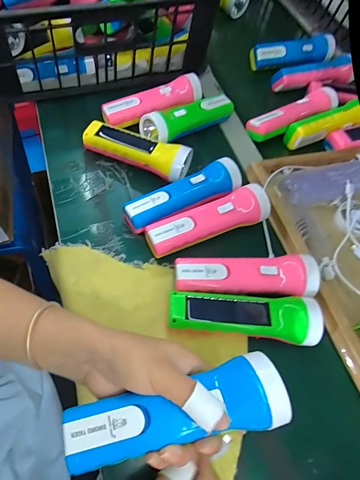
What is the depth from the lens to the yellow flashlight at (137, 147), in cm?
46.0
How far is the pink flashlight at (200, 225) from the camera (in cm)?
41.1
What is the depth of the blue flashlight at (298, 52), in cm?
61.4
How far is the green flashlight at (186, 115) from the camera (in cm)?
49.2
